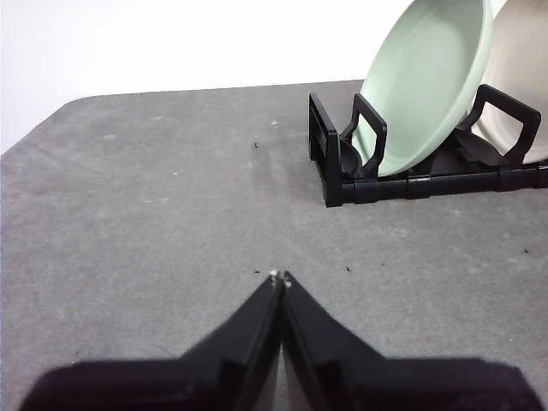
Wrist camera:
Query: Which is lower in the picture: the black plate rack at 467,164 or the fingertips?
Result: The fingertips.
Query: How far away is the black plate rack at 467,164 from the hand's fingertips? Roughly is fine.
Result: Approx. 15in.
